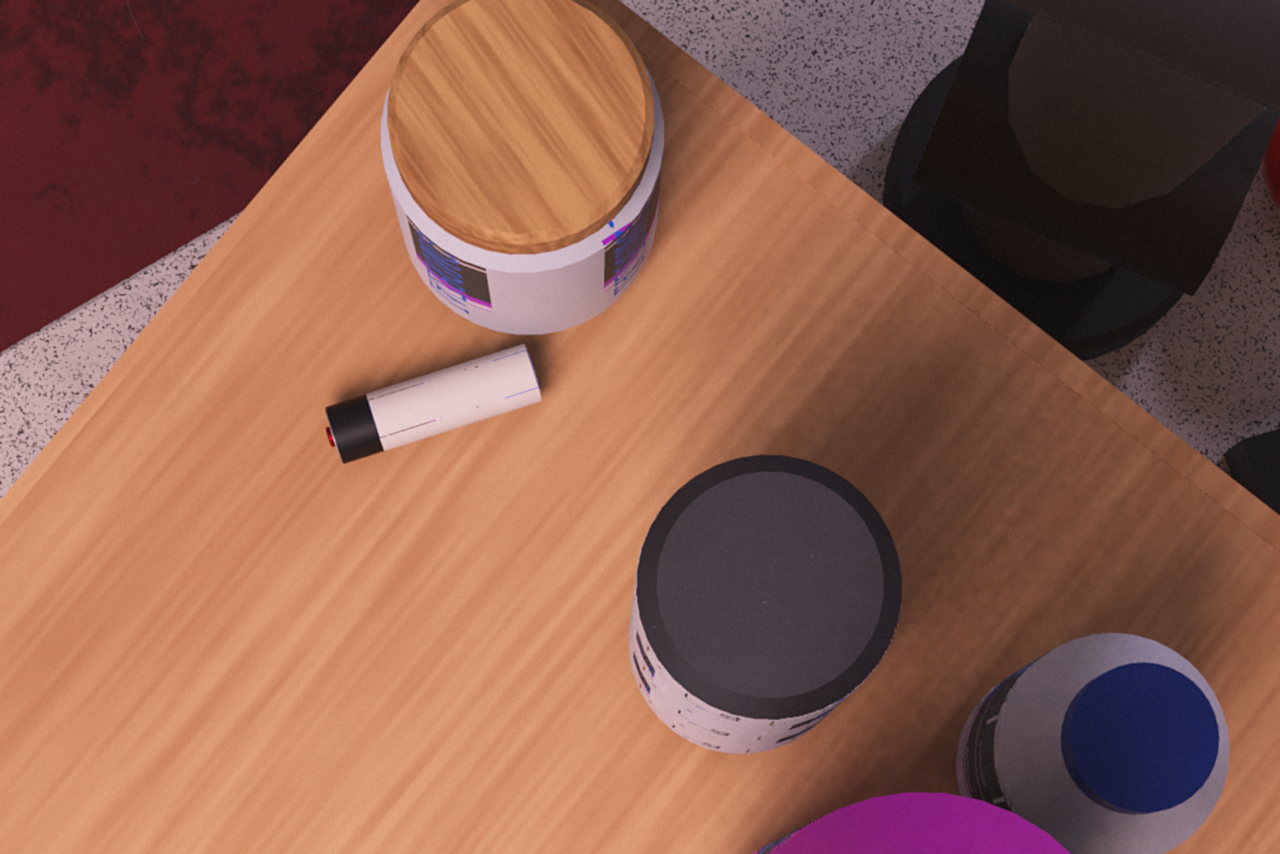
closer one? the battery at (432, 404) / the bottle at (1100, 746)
bottle
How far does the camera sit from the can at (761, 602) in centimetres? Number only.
65.0
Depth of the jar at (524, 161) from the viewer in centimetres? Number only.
69.6
